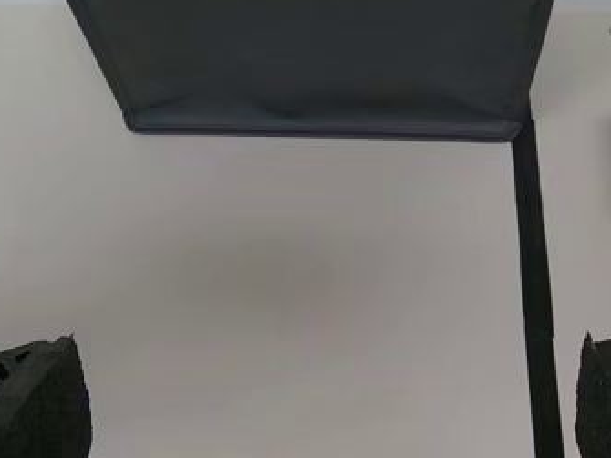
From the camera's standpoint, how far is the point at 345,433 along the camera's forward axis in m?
0.43

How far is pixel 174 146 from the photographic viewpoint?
550 millimetres

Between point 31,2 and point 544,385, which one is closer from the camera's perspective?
point 544,385

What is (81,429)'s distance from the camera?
11.3 centimetres

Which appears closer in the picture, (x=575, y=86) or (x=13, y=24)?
(x=575, y=86)

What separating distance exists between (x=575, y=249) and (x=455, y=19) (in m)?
0.17

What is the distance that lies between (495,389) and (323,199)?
7.09 inches

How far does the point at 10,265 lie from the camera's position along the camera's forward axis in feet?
1.67

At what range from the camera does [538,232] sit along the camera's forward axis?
1.612 feet

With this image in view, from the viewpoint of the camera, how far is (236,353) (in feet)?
1.52

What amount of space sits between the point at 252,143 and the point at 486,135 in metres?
0.17

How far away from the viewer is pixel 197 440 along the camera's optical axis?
0.43 m

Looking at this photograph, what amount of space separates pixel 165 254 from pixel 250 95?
0.13 m

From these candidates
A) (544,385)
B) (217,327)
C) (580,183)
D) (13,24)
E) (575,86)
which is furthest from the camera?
(13,24)

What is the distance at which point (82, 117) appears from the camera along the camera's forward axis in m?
0.57

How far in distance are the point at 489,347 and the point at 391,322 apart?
0.217ft

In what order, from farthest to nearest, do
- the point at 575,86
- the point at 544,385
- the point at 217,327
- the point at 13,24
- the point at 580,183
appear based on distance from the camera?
the point at 13,24 > the point at 575,86 > the point at 580,183 > the point at 217,327 > the point at 544,385

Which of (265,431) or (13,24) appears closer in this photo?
(265,431)

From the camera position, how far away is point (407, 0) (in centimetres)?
44.5

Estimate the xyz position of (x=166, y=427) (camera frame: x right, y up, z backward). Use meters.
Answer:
(-0.085, -0.122, -0.440)

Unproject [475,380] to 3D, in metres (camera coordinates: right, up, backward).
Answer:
(0.107, -0.096, -0.440)

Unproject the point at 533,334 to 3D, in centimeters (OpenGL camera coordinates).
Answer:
(14.9, -6.9, -45.2)

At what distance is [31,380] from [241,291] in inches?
15.12
